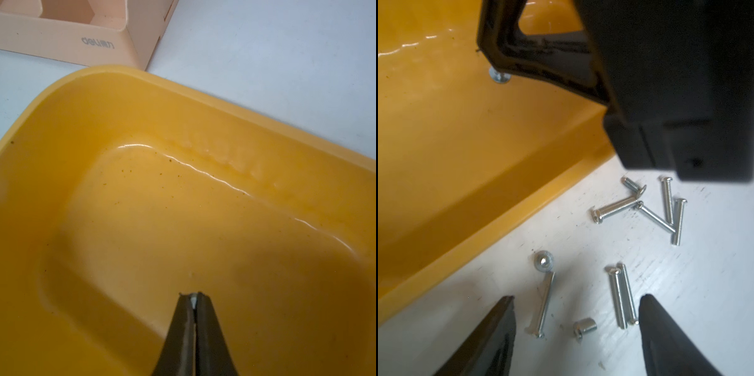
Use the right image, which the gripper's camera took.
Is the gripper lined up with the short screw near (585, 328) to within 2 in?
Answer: Yes
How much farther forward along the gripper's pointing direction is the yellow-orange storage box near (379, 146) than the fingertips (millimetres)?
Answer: 61 mm
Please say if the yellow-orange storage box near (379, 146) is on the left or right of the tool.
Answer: Left
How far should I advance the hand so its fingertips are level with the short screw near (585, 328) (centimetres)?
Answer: 1.2 cm
